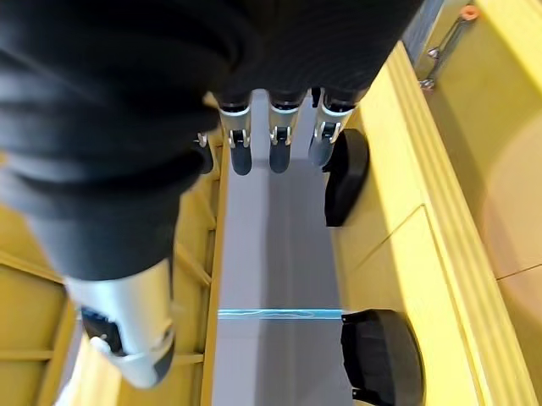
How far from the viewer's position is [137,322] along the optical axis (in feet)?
0.265

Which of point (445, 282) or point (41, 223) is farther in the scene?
point (445, 282)

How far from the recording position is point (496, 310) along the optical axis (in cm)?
25.9

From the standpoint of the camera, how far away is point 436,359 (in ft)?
0.984

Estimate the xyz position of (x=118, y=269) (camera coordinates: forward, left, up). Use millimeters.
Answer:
(70, 37, -14)

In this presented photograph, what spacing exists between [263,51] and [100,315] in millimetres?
85

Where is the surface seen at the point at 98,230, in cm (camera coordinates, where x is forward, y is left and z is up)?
(6.3, 3.7, -0.3)

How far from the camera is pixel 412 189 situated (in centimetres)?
32.8

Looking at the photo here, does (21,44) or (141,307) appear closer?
(21,44)

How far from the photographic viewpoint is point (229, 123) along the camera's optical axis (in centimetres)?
15.0

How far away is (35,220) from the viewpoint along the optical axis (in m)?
0.060

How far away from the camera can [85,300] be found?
0.074m

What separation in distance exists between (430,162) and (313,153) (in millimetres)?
236

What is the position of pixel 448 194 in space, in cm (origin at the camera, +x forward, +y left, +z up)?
(30.4, -21.5, 2.4)

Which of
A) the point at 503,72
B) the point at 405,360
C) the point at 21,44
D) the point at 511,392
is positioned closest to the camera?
the point at 21,44

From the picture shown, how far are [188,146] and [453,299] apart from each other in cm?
31.3

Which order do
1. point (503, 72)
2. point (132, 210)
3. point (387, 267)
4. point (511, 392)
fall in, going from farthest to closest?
point (503, 72)
point (387, 267)
point (511, 392)
point (132, 210)

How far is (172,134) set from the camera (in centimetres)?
6.1

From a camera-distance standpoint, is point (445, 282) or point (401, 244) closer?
point (445, 282)

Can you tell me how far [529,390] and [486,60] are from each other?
67.4 centimetres

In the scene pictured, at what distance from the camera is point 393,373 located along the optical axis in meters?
0.325

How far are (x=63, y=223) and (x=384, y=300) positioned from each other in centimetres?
45.4

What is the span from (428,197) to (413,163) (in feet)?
0.158
